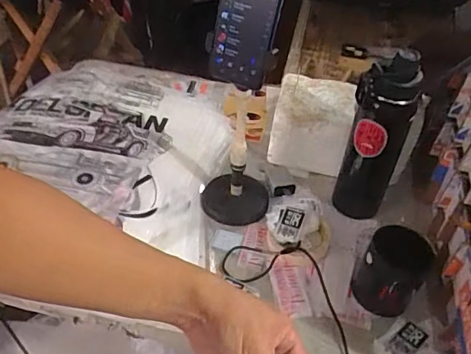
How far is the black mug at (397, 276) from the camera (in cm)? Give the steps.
Endpoints: (416, 231), (366, 310)
Actual size ≈ 12.3 cm
Size in the image = sqrt((416 - 366)^2 + (310 - 231)^2) = 93 px
Focal length ≈ 480 px
Depth = focal length * actual size / size in the image = 480 * 12.3 / 93 = 63.5 cm
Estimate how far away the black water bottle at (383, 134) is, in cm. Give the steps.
Endpoints: (401, 48), (359, 219)
Actual size ≈ 26.2 cm
Size in the image = sqrt((401 - 359)^2 + (219 - 48)^2) = 176 px
Depth = focal length * actual size / size in the image = 480 * 26.2 / 176 = 71.5 cm
